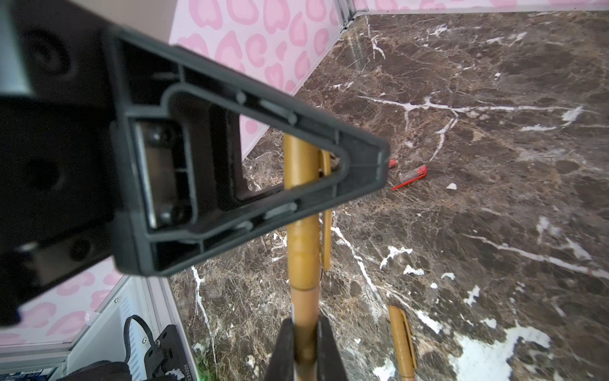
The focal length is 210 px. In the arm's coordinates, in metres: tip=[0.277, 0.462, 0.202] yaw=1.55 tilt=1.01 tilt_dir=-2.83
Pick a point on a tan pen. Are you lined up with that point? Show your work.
Tan pen: pixel (400, 327)
Spot straight below the gripper: (300, 312)
Error right in the image ≈ 0.022 m
Error up in the image ≈ -0.019 m
Image right, in the arm's axes = (cos(yaw), sin(yaw)) = (cos(1.55), sin(1.55)) = (0.021, 1.000)
Image up, in the arm's axes = (-sin(yaw), cos(yaw)) = (-1.000, 0.021)
Move = error right * image right + error up * image up = 0.022 * (0.021, 1.000) + (-0.019) * (-1.000, 0.021) = (0.019, 0.022) m
Target = tip + move = (0.277, 0.462) + (0.019, 0.022) = (0.296, 0.484) m
Length of the move = sqrt(0.019^2 + 0.022^2) = 0.029 m
Lined up (within 0.02 m)? 0.029 >= 0.02, so no
